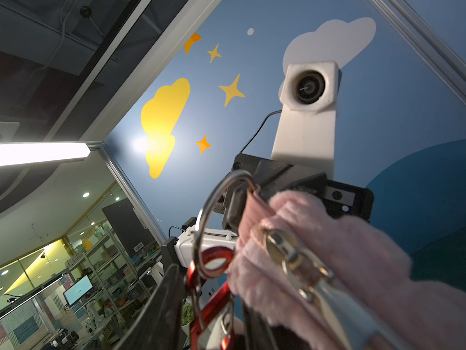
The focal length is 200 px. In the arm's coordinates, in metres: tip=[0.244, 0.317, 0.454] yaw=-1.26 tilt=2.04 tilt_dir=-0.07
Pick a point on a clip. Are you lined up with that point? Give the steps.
Clip: pixel (215, 251)
Spot straight below the gripper: (208, 275)
Offset right in the image ≈ 0.008 m
Offset up in the image ≈ 0.004 m
Image right, in the arm's axes = (cos(yaw), sin(yaw)) = (cos(-1.26), sin(-1.26)) = (0.306, -0.952)
Image up, in the arm's axes = (-sin(yaw), cos(yaw)) = (0.952, 0.306)
Move = offset right · image right + offset up · image up = 0.008 · (0.306, -0.952) + 0.004 · (0.952, 0.306) = (0.006, -0.006) m
Target = tip + move = (0.244, 0.317) + (0.006, -0.006) = (0.250, 0.311) m
Distance to move = √(0.006² + (-0.006)²) = 0.008 m
Lined up (within 0.02 m)? 0.008 < 0.02, so yes
